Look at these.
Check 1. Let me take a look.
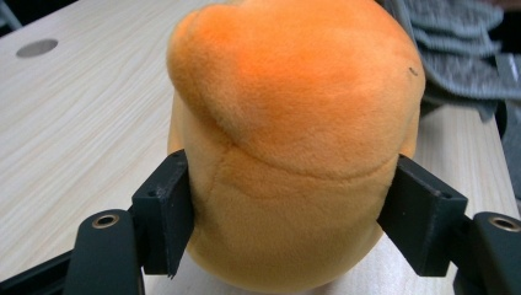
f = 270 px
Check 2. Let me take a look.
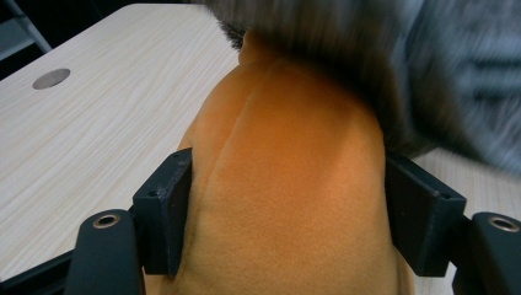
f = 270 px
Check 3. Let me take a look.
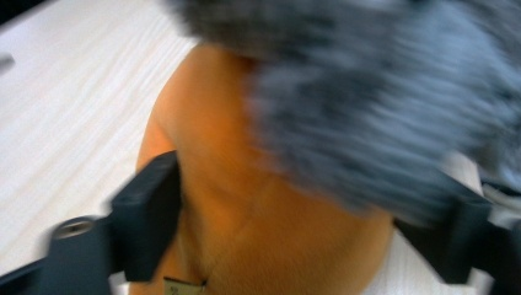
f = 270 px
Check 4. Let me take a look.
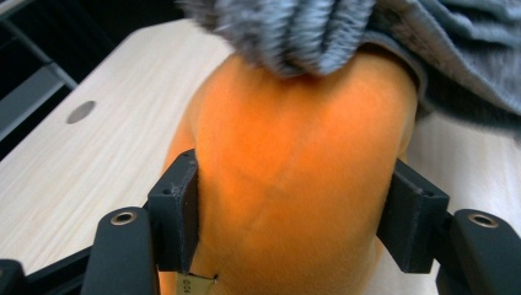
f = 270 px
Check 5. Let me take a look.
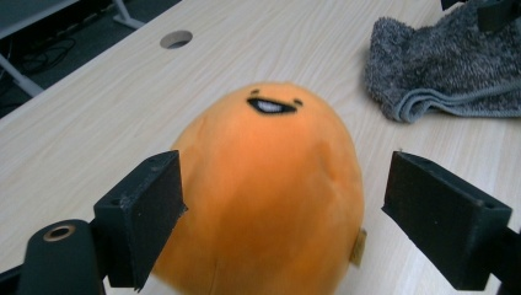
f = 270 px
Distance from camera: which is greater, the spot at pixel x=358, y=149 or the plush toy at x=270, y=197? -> the spot at pixel x=358, y=149
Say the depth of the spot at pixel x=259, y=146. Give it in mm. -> 100 mm
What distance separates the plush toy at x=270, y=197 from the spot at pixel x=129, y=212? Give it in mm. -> 49 mm
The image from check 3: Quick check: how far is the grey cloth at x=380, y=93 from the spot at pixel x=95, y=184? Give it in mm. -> 211 mm
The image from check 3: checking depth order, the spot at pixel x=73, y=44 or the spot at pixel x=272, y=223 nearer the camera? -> the spot at pixel x=272, y=223
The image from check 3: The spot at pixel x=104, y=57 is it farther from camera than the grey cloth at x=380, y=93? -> yes
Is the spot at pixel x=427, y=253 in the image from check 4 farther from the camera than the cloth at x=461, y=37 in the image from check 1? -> no
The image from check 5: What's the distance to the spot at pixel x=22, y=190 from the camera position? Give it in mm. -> 261 mm
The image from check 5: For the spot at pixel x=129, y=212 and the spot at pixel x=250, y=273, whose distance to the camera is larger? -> the spot at pixel x=250, y=273
